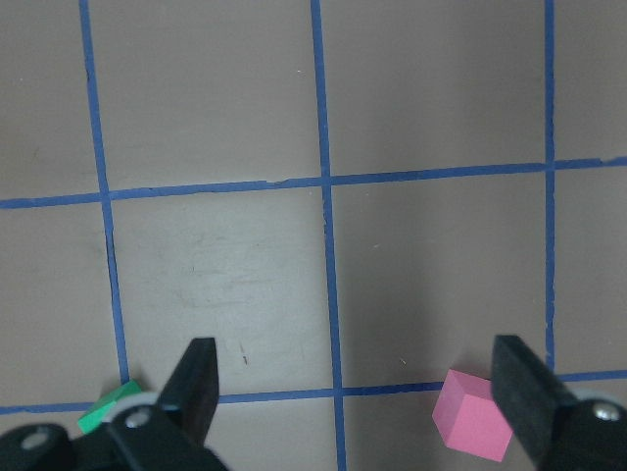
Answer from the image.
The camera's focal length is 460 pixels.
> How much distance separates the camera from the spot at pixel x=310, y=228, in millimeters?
495 mm.
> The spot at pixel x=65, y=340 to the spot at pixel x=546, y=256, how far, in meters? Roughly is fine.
0.54 m.
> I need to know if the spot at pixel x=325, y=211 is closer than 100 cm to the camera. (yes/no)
Yes.
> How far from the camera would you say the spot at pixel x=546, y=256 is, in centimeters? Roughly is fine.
50 cm.
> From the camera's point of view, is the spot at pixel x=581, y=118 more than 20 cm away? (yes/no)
Yes.
